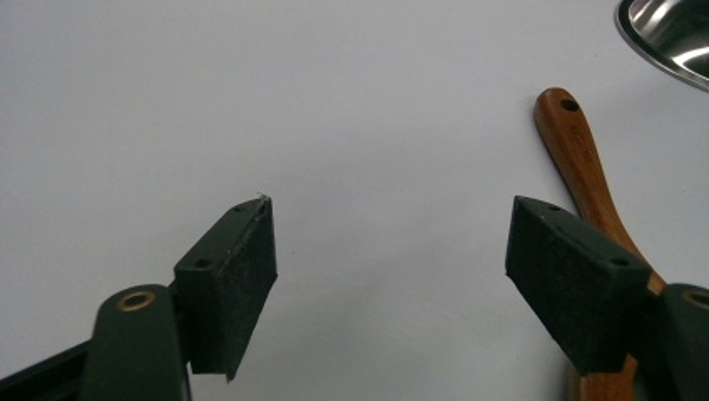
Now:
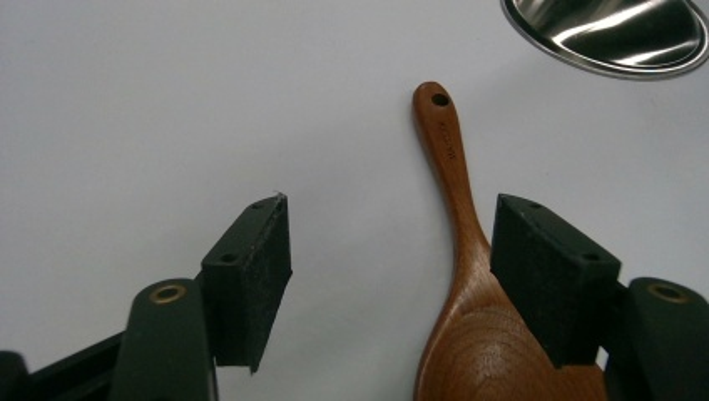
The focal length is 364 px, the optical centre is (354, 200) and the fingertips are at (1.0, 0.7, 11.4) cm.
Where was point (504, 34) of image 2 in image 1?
[620, 51]
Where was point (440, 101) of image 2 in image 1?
[569, 106]
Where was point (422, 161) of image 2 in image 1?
[549, 163]
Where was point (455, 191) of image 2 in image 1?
[595, 192]
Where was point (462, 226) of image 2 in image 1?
[607, 227]
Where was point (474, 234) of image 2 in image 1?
[621, 236]
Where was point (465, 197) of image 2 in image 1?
[607, 200]
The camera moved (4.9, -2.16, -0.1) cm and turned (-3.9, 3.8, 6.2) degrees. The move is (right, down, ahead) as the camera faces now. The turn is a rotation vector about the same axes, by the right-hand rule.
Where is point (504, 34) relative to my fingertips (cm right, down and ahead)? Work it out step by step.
Same point in image 1: (620, 51)
Lens distortion: small
Without the rotation = (620, 51) rotated by (3.9, -3.8, -6.2) degrees = (574, 2)
Shift in x = 574 - 504 = 70 px
Pixels from centre = 574 - 354 = 220 px
Depth = (focal length * move right - pixels from centre * move ahead) / shift = (364 * 4.9 - 220 * (-0.1)) / 70 = (1783.6 - (-22)) / 70 = 1805.6 / 70 = 25.8 cm
Right of the camera ≈ 10.6 cm
Down from the camera ≈ -11.9 cm
Offset = (right, down, depth) - fingertips = (10.6, -11.9, 25.8) - (1.0, 0.7, 11.4) = (9.6, -12.6, 14.4) cm
Between the fingers? no
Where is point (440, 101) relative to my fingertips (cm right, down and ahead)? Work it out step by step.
Same point in image 1: (569, 106)
Lens distortion: small
Without the rotation = (569, 106) rotated by (3.9, -3.8, -6.2) degrees = (530, 62)
Shift in x = 530 - 440 = 90 px
Pixels from centre = 530 - 354 = 176 px
Depth = (focal length * move right - pixels from centre * move ahead) / shift = (364 * 4.9 - 176 * (-0.1)) / 90 = (1783.6 - (-17.6)) / 90 = 1801.2 / 90 = 20.0 cm
Right of the camera = (x - centre x) * depth / focal length = (440 - 354) * 20.0 / 364 = 4.7 cm
Down from the camera = (y - centre y) * depth / focal length = (101 - 200) * 20.0 / 364 = -5.4 cm
Offset = (right, down, depth) - fingertips = (4.7, -5.4, 20.0) - (1.0, 0.7, 11.4) = (3.7, -6.1, 8.6) cm
Between the fingers? no
